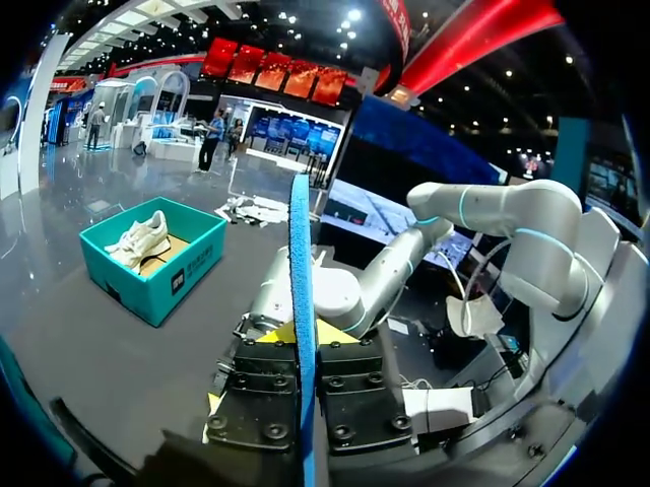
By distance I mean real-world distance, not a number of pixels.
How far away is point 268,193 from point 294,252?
4.39 metres

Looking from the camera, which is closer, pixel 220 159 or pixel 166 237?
pixel 166 237

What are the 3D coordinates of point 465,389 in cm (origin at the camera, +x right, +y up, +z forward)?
(71.3, -70.6, 66.4)

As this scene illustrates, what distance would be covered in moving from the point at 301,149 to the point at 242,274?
5.94m

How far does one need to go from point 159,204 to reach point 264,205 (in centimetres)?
308.8

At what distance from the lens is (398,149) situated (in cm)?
185.7

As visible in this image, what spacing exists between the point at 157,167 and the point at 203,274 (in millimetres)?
4473

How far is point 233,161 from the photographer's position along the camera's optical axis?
17.171 ft

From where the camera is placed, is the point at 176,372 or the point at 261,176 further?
the point at 261,176

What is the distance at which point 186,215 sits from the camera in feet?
2.06

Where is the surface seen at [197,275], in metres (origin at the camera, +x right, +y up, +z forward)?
(-0.334, -0.091, 0.529)

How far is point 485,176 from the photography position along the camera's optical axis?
1816 mm

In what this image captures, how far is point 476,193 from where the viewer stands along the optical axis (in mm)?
333

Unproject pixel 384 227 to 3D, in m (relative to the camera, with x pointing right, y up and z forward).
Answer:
(0.696, 0.156, 2.167)

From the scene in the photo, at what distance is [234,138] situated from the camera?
5560 mm

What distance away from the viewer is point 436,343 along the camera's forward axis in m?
1.72

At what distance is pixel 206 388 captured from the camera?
0.985 ft

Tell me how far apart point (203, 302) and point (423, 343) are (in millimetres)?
1914

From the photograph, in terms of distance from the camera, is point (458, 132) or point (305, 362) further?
point (458, 132)

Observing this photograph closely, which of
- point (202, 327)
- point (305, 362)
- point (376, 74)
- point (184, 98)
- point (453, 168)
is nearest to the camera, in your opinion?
point (305, 362)

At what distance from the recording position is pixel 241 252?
2.516ft

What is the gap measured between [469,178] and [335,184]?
1515 mm

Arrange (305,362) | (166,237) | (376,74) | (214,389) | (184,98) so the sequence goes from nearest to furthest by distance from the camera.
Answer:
1. (305,362)
2. (214,389)
3. (166,237)
4. (184,98)
5. (376,74)
